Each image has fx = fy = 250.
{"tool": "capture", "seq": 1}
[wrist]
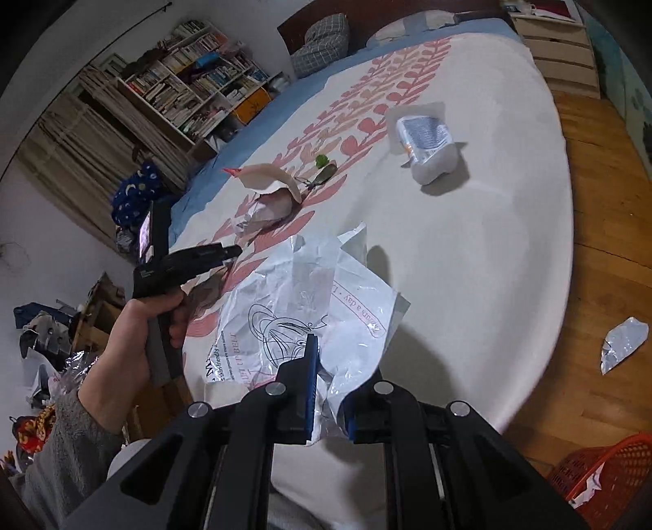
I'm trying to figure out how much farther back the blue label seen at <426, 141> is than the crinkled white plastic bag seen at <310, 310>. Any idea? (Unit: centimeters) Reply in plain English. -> Approximately 4.8 cm.
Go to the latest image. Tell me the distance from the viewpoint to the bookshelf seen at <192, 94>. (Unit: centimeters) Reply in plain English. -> 159.5 cm, roughly.
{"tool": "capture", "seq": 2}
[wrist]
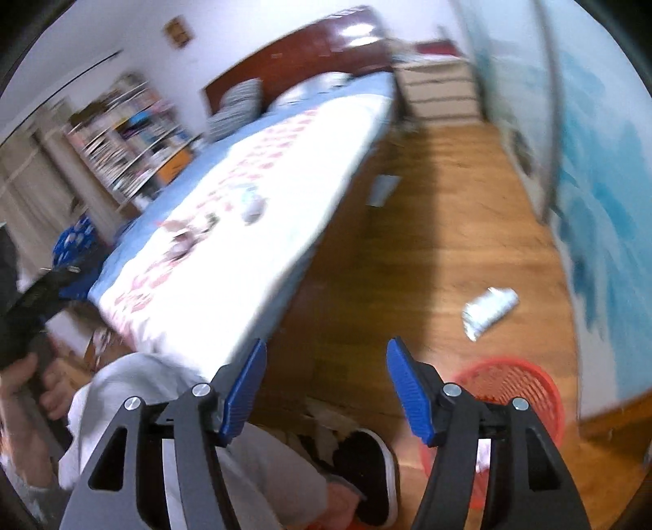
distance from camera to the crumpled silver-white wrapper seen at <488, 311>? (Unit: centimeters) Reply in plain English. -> Maybe 61.1 cm.
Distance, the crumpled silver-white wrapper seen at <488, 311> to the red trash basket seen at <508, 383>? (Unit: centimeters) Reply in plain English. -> Best guess: 27.5 cm.
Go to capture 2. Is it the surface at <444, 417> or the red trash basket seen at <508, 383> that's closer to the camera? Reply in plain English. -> Closer: the surface at <444, 417>
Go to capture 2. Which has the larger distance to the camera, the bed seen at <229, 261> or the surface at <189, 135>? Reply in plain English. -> The surface at <189, 135> is further.
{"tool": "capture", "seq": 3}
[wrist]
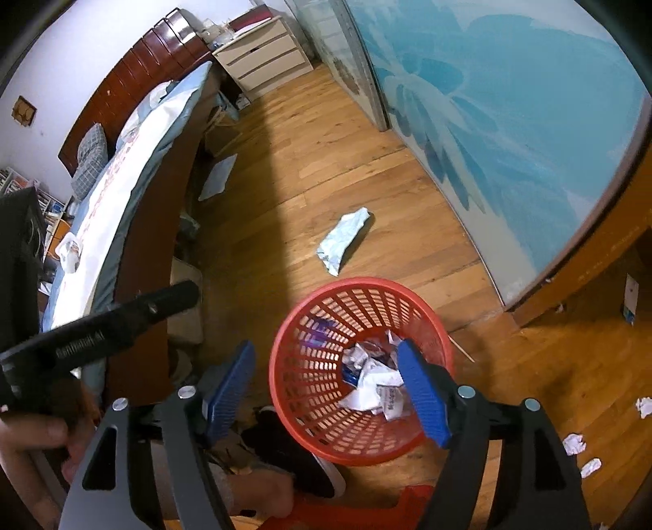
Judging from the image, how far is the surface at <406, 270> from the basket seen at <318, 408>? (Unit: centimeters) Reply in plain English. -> The distance is about 37.9 cm.
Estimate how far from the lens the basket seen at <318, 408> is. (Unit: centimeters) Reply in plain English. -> It's about 40.7 cm away.
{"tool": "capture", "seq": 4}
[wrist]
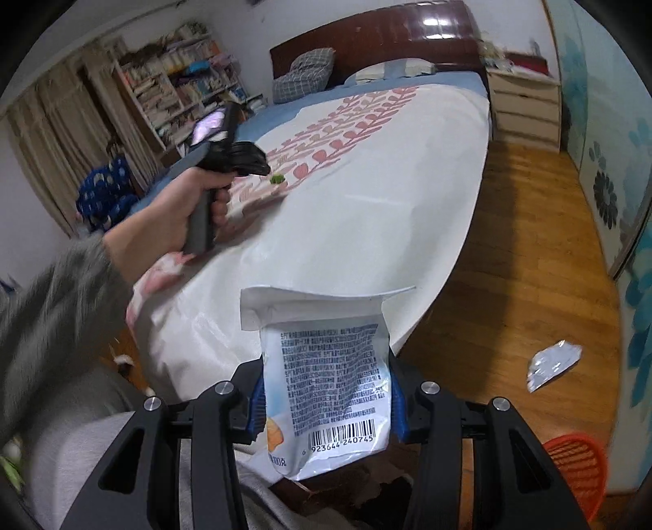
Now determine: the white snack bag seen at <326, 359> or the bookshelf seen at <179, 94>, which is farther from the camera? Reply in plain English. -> The bookshelf, I'd say.
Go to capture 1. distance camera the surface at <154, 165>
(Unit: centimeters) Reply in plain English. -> It's about 139.4 cm away.
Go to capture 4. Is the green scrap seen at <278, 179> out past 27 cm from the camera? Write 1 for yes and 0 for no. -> 1
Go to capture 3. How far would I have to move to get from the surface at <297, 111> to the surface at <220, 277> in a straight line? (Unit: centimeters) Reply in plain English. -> ~92.5 cm
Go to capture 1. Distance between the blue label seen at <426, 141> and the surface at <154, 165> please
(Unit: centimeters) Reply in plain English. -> About 197.2 cm apart.
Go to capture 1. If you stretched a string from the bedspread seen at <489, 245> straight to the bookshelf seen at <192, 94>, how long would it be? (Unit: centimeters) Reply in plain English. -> Roughly 261.1 cm.
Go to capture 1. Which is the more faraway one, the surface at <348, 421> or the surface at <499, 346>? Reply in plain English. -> The surface at <499, 346> is more distant.
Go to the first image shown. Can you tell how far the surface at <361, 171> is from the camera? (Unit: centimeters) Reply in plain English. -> Its depth is about 27.4 cm.
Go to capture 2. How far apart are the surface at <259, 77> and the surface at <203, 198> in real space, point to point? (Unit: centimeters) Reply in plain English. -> Looks like 163.1 cm.
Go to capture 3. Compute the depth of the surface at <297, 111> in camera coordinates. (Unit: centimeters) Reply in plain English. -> Close to 107.9 cm.
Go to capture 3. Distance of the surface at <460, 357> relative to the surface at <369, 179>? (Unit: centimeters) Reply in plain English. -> 57.2 cm
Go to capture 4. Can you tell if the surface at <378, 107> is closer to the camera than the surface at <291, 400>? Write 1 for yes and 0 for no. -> 0
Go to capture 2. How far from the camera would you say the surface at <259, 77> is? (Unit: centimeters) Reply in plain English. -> Maybe 158.5 cm.
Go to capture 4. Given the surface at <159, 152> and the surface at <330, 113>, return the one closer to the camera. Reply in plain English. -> The surface at <330, 113>, I think.
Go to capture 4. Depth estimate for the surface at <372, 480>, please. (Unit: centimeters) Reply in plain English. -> The camera is 30.2 cm from the surface at <372, 480>.
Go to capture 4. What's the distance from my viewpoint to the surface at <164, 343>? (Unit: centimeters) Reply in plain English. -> 19.7 cm.
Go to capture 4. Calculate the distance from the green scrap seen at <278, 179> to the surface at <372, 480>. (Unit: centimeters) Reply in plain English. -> My estimate is 58.5 cm.
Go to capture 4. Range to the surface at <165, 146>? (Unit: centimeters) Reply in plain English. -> I'd say 166.2 cm.
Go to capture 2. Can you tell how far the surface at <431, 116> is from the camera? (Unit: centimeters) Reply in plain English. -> That's 134.8 cm.
